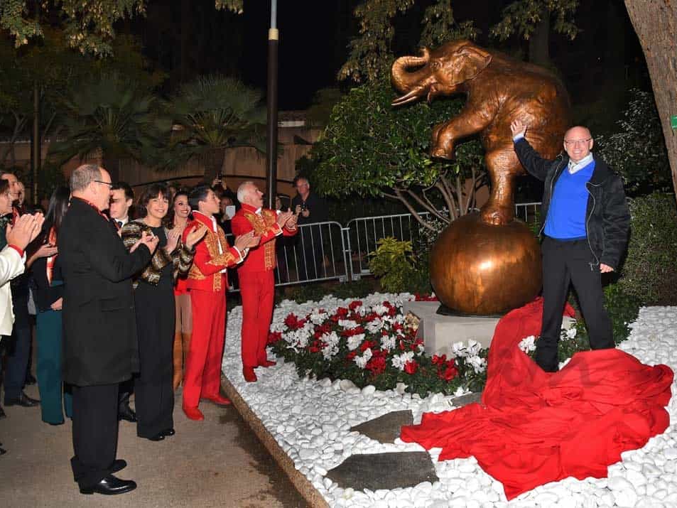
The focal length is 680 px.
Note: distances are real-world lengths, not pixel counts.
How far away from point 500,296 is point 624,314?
51.6 inches

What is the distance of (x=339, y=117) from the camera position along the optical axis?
25.0ft

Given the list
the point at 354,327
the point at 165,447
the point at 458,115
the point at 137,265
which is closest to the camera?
the point at 137,265

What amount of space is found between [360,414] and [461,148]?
337cm

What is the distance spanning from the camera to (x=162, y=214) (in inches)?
213

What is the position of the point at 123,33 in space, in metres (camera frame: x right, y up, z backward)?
(-7.31, 7.51, -22.86)

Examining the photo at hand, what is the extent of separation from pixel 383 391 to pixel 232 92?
10.5 meters

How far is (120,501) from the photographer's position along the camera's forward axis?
14.3ft

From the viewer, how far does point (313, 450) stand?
491cm

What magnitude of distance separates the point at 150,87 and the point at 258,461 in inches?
800

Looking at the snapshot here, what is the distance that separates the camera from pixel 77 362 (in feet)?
13.8

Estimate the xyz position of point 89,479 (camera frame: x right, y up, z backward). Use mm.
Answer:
(-1642, -1487, -4411)

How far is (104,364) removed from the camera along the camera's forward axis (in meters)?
4.23

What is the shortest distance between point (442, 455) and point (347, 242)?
22.9ft

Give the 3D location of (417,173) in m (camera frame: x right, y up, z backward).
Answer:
(0.89, 0.91, -7.61)

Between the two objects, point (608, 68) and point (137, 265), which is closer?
point (137, 265)

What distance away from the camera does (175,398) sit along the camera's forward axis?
651 cm

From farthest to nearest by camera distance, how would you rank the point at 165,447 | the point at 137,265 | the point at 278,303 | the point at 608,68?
the point at 608,68 → the point at 278,303 → the point at 165,447 → the point at 137,265

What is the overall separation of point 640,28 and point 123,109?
509 inches

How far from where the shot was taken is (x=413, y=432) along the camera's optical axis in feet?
15.9

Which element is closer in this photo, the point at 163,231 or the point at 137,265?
the point at 137,265

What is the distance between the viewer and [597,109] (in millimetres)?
13670

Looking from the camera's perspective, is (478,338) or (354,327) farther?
(354,327)
